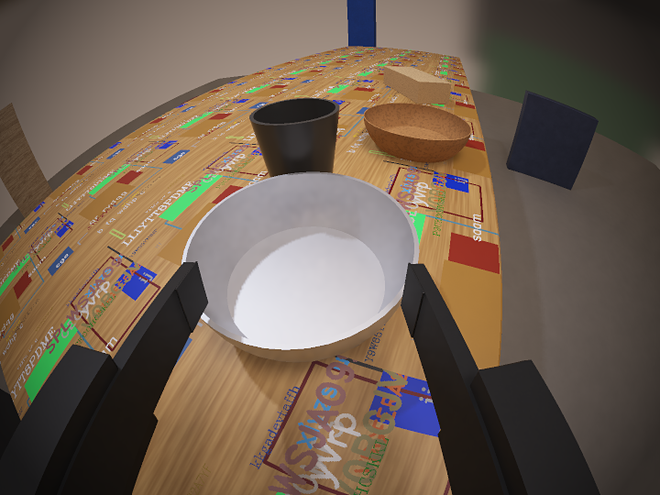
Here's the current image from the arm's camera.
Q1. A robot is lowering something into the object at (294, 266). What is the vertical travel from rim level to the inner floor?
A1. 3.9 centimeters.

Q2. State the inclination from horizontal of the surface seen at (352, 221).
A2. 66°.

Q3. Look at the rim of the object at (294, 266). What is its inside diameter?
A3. 12.0 centimeters.

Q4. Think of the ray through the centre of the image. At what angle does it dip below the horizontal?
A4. 46°.

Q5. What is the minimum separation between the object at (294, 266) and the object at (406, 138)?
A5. 11.2 centimeters.

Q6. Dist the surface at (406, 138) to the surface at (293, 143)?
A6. 13.1 centimeters.

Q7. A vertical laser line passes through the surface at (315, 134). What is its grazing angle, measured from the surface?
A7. 7°.

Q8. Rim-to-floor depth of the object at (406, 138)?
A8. 3.0 centimeters.

